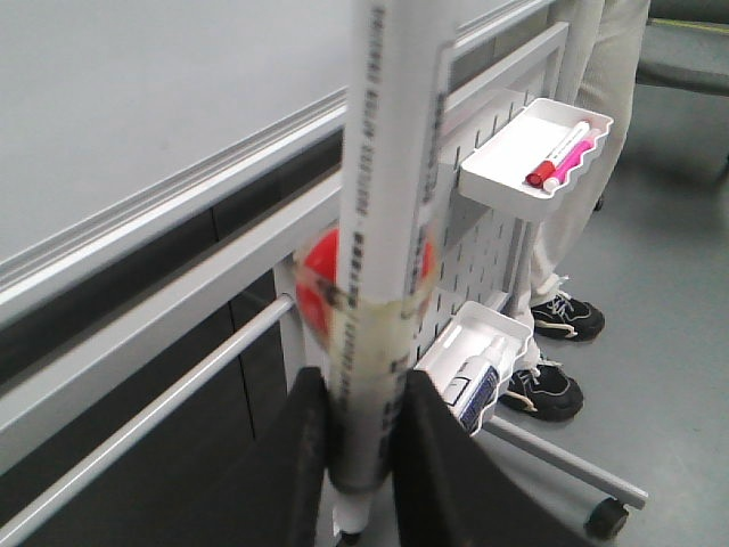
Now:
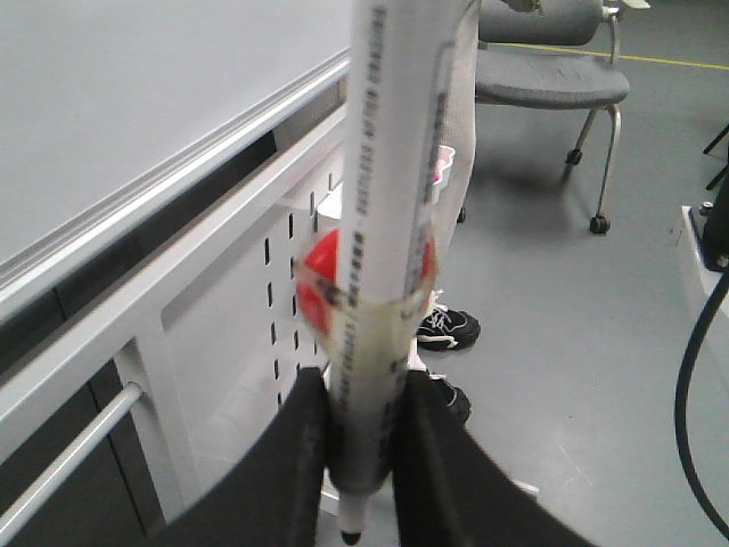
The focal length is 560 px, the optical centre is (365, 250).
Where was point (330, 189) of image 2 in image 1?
[476, 147]
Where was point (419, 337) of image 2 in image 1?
[537, 322]
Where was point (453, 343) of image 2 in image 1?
[573, 333]
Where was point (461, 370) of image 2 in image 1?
[578, 362]
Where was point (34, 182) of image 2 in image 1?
[237, 92]
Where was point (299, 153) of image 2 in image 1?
[452, 104]
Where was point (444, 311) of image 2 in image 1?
[567, 299]
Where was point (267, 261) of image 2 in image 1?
hidden
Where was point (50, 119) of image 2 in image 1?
[256, 35]
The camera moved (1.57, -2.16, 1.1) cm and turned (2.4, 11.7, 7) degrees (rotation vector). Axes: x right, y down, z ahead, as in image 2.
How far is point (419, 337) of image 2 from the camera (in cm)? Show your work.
In image 1: (537, 322)
Lens distortion: small
Corrected for the turn = (537, 322) rotated by (-2.4, -11.7, -7) degrees = (427, 329)
Disparity in x = 427 - 419 = 8 px, too small to triangulate
Estimated depth ~ 130.4 cm
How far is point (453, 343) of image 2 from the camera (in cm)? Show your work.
In image 1: (573, 333)
Lens distortion: small
Corrected for the turn = (573, 333) rotated by (-2.4, -11.7, -7) degrees = (461, 334)
Disparity in y = 334 - 343 = -9 px, too small to triangulate
Estimated depth ~ 130.7 cm
